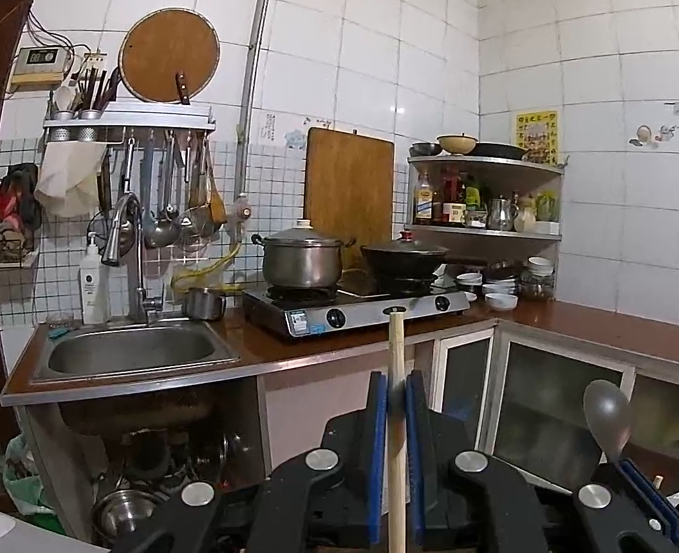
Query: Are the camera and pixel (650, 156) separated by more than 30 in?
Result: Yes
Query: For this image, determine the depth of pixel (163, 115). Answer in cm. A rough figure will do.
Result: About 114 cm
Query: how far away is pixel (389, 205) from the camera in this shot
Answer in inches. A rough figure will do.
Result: About 69 in
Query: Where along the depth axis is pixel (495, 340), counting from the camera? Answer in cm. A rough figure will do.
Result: About 138 cm
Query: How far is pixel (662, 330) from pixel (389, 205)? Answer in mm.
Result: About 1286 mm
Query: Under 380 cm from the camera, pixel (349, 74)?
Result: Yes
